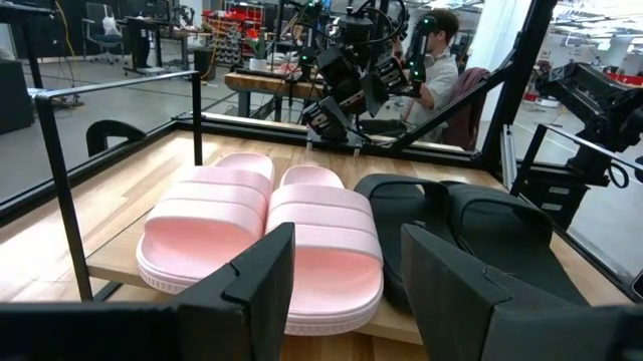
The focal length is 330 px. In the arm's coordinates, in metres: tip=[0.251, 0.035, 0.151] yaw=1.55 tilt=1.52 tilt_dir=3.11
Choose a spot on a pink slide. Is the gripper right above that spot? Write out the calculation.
Pink slide: at (338, 257)
Going straight down, the gripper lands: below the image
Offset right in the image ≈ 0.009 m
Offset up in the image ≈ 0.102 m
Image right, in the arm's axes = (cos(yaw), sin(yaw)) = (cos(1.55), sin(1.55)) = (0.021, 1.000)
Image up, in the arm's axes = (-sin(yaw), cos(yaw)) = (-1.000, 0.021)
Move = offset right × image right + offset up × image up = 0.009 × (0.021, 1.000) + 0.102 × (-1.000, 0.021) = (-0.102, 0.011) m
Goal = tip + move = (0.251, 0.035) + (-0.102, 0.011) = (0.149, 0.046) m
Distance to move = √((-0.102)² + 0.011²) = 0.103 m
Lined up (within 0.02 m)? 0.103 ≥ 0.02, so no
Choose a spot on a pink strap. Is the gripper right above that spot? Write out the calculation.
Pink strap: at (295, 194)
Going straight down, the gripper lands: below the image
Offset right in the image ≈ -0.027 m
Offset up in the image ≈ 0.154 m
Image right, in the arm's axes = (cos(yaw), sin(yaw)) = (cos(1.55), sin(1.55)) = (0.021, 1.000)
Image up, in the arm's axes = (-sin(yaw), cos(yaw)) = (-1.000, 0.021)
Move = offset right × image right + offset up × image up = -0.027 × (0.021, 1.000) + 0.154 × (-1.000, 0.021) = (-0.155, -0.024) m
Goal = tip + move = (0.251, 0.035) + (-0.155, -0.024) = (0.096, 0.011) m
Distance to move = √((-0.155)² + (-0.024)²) = 0.157 m
Lined up (within 0.02 m)? 0.157 ≥ 0.02, so no
